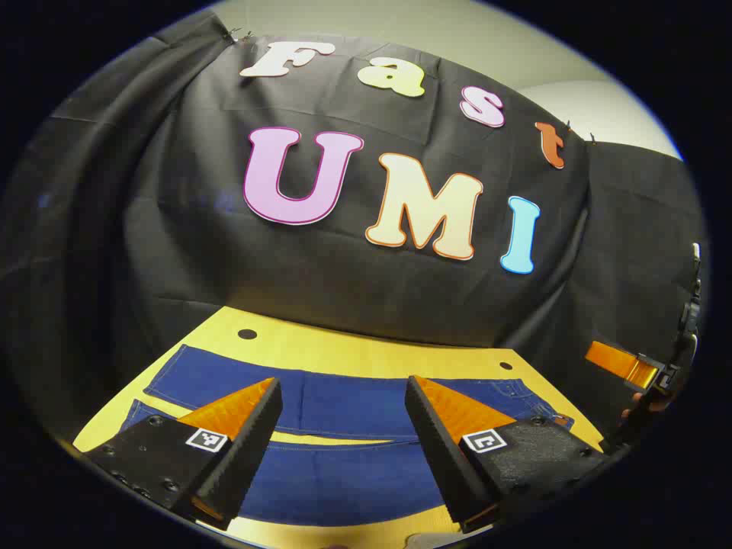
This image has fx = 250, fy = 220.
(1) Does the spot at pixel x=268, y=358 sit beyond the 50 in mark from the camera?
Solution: No.
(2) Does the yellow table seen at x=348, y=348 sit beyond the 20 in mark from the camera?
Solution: Yes.
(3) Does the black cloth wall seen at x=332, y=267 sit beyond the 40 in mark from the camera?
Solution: No.
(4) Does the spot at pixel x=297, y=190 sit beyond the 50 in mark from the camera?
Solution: No.
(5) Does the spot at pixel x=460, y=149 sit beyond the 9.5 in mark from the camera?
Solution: Yes.
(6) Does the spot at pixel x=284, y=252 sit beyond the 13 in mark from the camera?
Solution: Yes.
